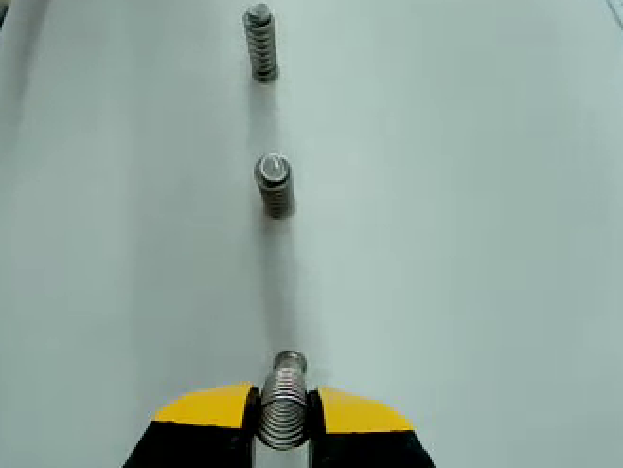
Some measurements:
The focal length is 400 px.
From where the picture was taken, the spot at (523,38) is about 24.2 centimeters away.
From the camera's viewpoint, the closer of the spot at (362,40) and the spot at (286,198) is the spot at (286,198).
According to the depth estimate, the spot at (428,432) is 19.4 centimeters from the camera.
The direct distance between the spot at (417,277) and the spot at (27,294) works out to 22.6 centimeters.
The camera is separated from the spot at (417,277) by 20.9 centimeters.
